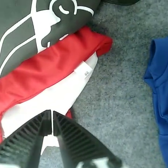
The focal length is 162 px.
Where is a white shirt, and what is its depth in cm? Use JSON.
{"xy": [54, 95], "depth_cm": 19.1}
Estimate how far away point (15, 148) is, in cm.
8.5
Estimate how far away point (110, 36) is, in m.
0.215
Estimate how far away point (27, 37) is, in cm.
16.1
